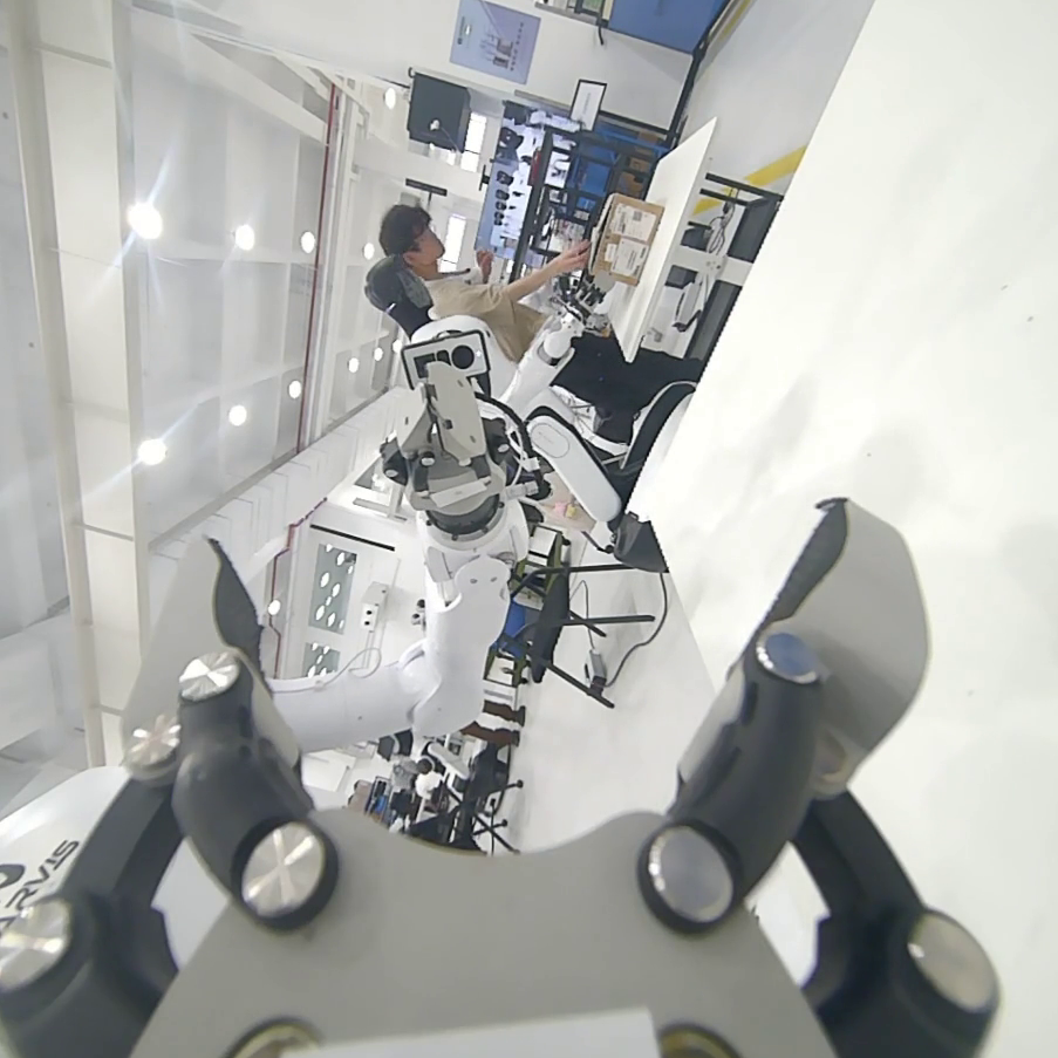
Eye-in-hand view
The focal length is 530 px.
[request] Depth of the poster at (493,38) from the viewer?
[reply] 153.6 inches.
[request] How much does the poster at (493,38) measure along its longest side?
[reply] Somewhere around 23.5 inches.
